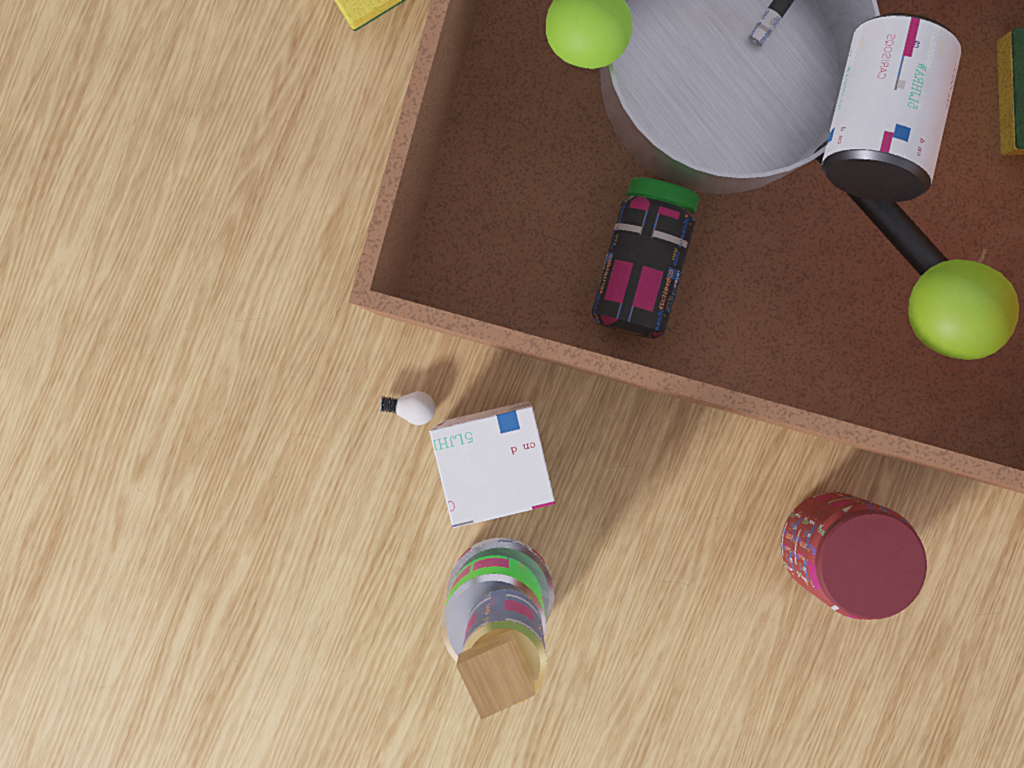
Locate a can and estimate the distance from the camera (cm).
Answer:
(892, 108), 93.6 cm

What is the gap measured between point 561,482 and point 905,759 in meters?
0.358

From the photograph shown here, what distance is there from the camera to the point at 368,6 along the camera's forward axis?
1.110 meters

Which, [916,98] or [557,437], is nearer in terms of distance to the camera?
[916,98]

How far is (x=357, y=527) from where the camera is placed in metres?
1.143

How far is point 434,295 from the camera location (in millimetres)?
1138

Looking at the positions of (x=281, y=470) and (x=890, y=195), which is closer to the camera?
(x=890, y=195)

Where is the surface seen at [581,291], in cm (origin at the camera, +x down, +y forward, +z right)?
(-7.5, 113.8, 5.6)

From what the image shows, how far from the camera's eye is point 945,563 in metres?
1.143

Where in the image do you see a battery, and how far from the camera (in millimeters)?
(769, 21), 1118 millimeters

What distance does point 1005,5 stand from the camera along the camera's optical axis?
113.7cm

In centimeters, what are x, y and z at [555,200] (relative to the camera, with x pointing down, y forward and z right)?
(-14.8, 113.8, 3.5)

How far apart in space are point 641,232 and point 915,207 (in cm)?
23.5

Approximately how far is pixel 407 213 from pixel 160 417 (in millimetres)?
283

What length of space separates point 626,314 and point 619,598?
23.6 centimetres

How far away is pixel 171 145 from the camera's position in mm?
1140

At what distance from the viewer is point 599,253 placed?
1.138 m

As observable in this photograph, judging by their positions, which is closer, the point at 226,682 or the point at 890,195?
the point at 890,195

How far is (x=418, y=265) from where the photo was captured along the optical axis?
1.138 meters
